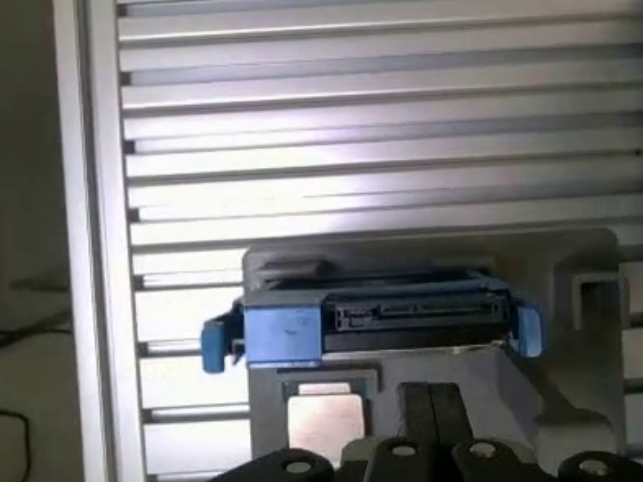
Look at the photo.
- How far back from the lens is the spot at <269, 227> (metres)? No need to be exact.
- 0.38 m
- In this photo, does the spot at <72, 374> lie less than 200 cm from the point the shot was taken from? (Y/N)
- Y
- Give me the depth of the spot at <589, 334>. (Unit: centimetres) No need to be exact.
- 36 cm
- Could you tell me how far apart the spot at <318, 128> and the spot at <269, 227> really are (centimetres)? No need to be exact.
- 6 cm
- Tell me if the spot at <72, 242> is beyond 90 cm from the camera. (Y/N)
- N
